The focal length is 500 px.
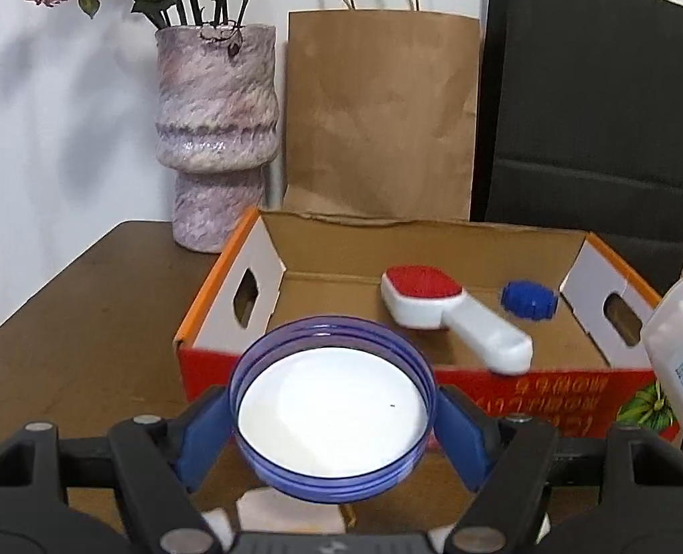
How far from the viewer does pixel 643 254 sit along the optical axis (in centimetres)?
48.4

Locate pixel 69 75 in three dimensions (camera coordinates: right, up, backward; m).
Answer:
(-0.368, 0.273, -0.565)

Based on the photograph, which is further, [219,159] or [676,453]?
[219,159]

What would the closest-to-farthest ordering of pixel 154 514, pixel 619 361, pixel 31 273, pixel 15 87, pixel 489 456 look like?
pixel 154 514 < pixel 489 456 < pixel 619 361 < pixel 15 87 < pixel 31 273

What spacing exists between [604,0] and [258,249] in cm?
41.9

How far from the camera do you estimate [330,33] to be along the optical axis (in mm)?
488

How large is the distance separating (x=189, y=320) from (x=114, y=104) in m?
0.45

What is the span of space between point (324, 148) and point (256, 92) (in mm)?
100

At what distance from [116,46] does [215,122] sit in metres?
0.24

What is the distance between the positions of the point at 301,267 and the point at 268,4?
314mm

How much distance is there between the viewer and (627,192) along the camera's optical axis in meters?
0.46

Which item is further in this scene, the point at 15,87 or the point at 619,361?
the point at 15,87

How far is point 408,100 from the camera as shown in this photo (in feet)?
1.60

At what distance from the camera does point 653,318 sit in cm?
15.6

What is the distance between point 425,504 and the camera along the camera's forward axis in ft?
0.83

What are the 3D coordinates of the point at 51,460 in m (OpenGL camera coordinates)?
(-0.052, -0.033, -0.075)

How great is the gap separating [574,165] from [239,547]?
19.46 inches

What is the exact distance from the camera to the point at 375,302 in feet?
1.48

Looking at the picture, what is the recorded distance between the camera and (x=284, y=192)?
0.62 metres

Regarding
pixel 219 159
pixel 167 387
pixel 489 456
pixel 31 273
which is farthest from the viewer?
pixel 31 273

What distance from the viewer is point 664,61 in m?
0.40

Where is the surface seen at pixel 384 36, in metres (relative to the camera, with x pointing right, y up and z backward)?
(0.044, 0.249, -0.474)

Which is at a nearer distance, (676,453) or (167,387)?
(676,453)
